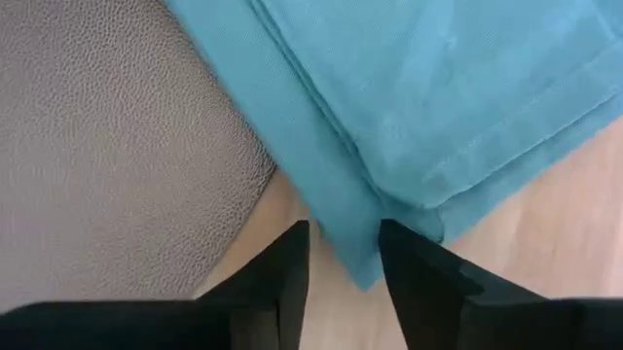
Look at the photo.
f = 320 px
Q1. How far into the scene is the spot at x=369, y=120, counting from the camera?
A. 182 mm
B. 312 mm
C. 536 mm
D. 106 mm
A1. D.

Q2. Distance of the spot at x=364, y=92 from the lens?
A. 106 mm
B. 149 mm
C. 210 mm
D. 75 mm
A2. A.

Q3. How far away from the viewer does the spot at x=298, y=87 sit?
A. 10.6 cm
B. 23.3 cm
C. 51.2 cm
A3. A.

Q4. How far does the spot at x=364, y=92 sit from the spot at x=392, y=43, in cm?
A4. 2.0 cm.

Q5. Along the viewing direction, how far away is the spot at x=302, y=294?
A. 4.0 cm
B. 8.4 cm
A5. B.

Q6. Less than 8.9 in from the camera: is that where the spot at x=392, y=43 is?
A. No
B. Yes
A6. B.

